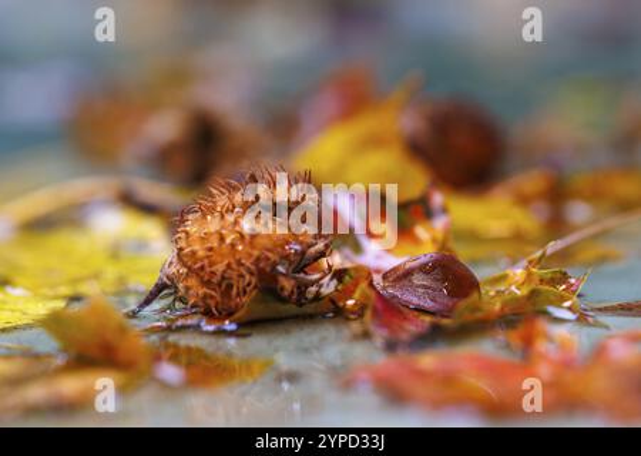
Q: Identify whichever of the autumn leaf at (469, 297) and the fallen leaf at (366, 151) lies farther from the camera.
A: The fallen leaf
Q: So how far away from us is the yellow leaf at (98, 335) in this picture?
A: Approx. 17.7 cm
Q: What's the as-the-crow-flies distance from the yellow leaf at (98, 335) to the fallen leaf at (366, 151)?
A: Approx. 10.1 cm
